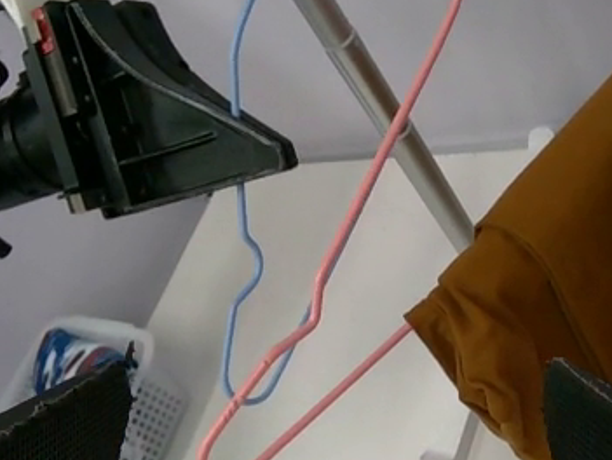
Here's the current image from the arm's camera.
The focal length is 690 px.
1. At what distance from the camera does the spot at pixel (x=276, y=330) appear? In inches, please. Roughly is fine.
31 in
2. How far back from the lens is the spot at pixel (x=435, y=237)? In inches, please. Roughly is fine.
29 in
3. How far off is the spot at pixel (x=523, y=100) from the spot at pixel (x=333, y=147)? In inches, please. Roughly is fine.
11 in
